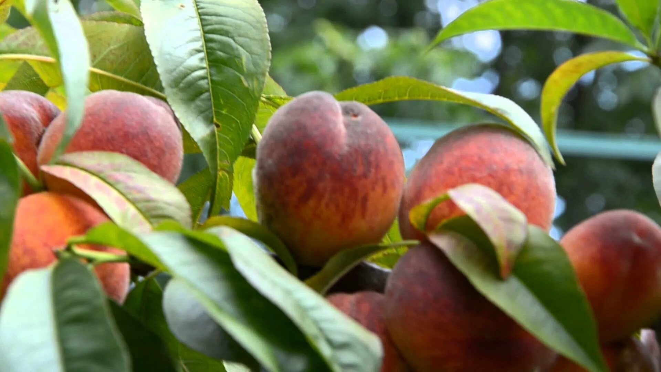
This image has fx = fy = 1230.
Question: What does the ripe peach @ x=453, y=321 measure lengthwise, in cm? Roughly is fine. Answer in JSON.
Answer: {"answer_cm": 7}

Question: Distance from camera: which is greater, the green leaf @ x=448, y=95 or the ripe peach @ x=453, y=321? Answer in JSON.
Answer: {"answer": "green leaf"}

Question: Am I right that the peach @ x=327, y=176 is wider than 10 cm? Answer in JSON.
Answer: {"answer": false}

